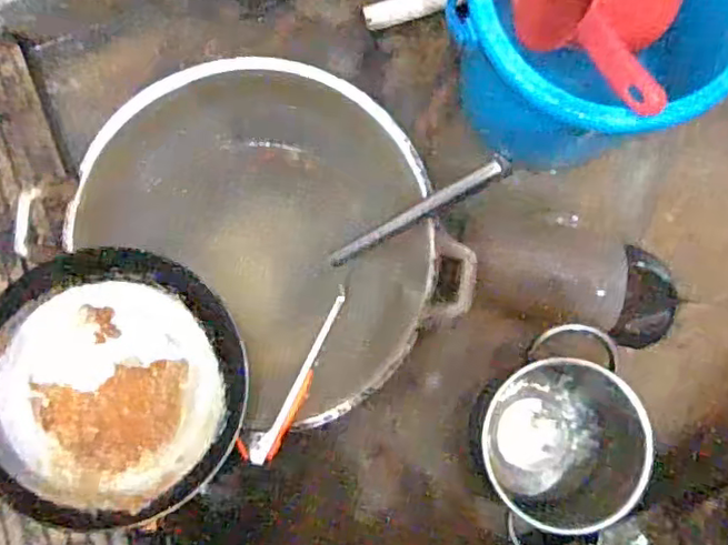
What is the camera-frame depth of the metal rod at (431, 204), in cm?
70.8
